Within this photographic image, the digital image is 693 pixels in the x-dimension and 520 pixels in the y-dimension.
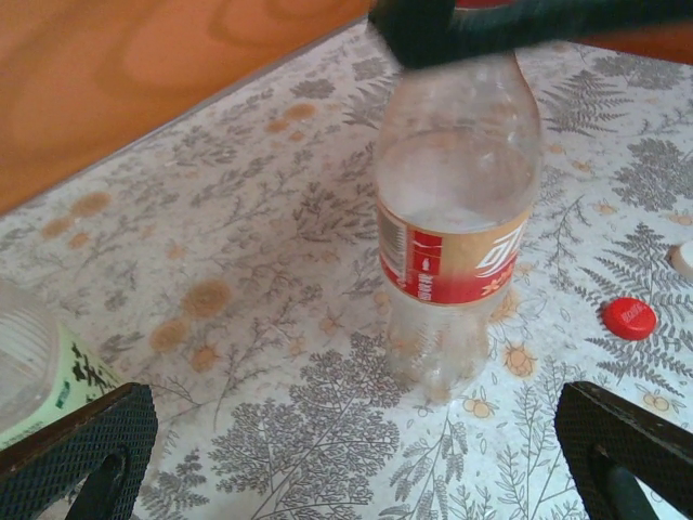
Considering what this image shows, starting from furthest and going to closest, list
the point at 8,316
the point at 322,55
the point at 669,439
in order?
the point at 322,55 > the point at 8,316 > the point at 669,439

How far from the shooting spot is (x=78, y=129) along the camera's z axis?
0.500 meters

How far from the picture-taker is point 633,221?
0.359 meters

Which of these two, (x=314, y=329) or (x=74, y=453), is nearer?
(x=74, y=453)

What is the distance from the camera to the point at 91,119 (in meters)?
0.506

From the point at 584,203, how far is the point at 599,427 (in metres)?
0.351

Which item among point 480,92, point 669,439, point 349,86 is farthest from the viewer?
point 349,86

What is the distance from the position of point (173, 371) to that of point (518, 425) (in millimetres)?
234

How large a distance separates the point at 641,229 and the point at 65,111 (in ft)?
1.985

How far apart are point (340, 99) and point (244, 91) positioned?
14.1cm

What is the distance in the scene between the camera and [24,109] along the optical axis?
1.485ft

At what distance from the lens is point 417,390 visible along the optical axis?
27.6 centimetres

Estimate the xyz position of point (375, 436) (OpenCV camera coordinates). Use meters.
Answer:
(0.017, 0.109, 0.259)

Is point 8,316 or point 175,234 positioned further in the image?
point 175,234

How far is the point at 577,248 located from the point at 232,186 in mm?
329

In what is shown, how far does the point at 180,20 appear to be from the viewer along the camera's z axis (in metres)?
0.538

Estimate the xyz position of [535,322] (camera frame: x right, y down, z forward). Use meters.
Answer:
(0.135, 0.045, 0.302)

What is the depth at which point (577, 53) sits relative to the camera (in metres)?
0.571

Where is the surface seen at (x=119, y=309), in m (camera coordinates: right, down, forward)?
(-0.186, 0.041, 0.342)

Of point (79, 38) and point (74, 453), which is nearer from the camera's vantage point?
point (74, 453)

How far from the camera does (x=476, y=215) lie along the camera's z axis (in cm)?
14.8

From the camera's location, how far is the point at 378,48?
637 mm

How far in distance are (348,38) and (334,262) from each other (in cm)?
47.6
